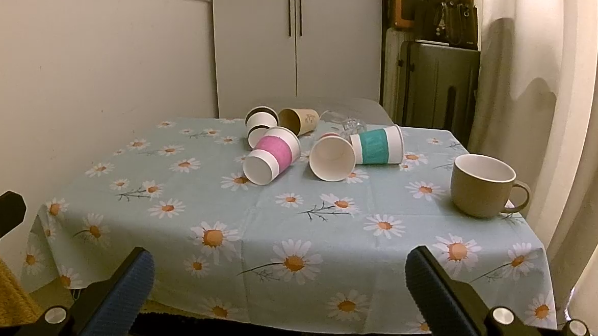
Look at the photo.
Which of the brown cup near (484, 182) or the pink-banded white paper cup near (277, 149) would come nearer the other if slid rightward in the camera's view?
the pink-banded white paper cup
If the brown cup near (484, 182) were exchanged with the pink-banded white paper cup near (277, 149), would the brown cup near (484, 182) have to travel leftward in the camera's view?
yes
